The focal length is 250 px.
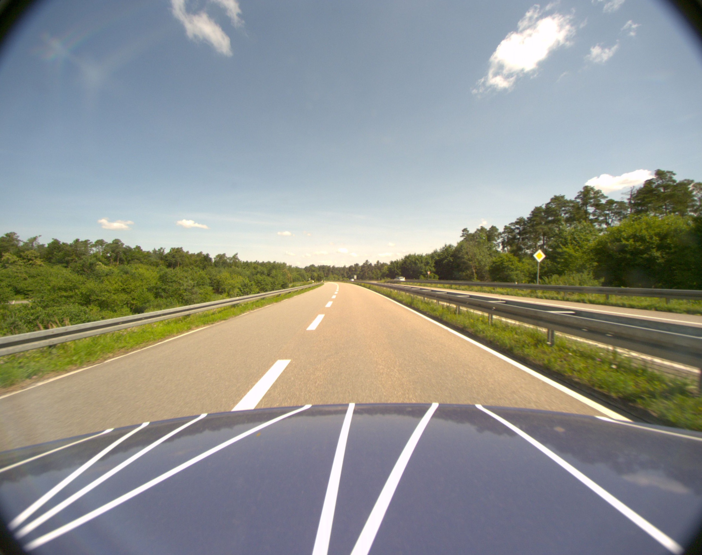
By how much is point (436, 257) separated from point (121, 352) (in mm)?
73159

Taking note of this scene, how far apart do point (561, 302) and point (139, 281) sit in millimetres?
59512

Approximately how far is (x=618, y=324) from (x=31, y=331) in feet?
115

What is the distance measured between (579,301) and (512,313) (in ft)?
29.1

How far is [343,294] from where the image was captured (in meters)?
24.5

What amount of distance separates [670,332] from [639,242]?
27451 millimetres

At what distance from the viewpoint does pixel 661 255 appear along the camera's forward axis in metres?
22.2

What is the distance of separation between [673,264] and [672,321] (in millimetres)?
22815

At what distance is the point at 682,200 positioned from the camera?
37.4 meters

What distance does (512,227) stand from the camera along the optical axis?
79617 mm

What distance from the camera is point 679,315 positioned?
25.9 feet

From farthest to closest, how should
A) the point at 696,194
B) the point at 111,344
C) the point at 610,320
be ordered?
the point at 696,194 → the point at 610,320 → the point at 111,344

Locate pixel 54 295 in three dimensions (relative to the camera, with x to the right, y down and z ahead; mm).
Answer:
(-40536, 2096, 33593)

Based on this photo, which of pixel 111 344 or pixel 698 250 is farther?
pixel 698 250

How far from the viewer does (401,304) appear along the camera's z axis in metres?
14.3

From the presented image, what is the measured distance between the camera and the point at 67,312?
1963 centimetres

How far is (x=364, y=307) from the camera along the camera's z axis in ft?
45.3

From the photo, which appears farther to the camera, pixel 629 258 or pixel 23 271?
pixel 23 271

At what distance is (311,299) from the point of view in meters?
19.7

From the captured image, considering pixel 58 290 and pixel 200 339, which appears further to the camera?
pixel 58 290

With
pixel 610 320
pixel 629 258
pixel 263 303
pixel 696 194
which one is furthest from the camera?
pixel 696 194

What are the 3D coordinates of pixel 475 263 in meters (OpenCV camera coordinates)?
(26.20, -3.56, 52.31)

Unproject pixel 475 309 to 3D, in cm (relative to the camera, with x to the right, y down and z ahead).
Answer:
(329, 77, 657)
